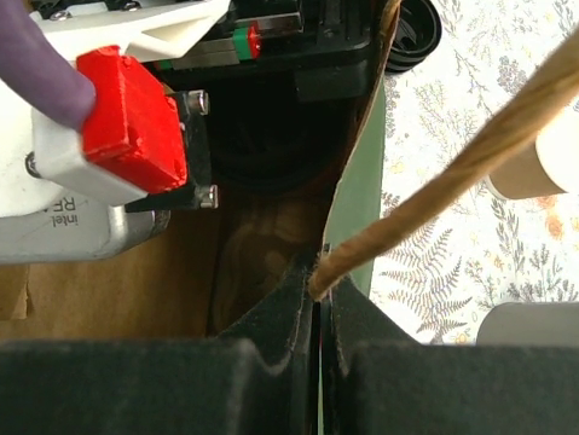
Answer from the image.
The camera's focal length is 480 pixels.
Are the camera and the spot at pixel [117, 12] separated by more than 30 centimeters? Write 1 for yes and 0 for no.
0
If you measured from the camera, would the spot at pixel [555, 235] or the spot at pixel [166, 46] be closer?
That's the spot at pixel [166, 46].
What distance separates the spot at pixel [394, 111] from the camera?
Depth: 48.7 centimeters.
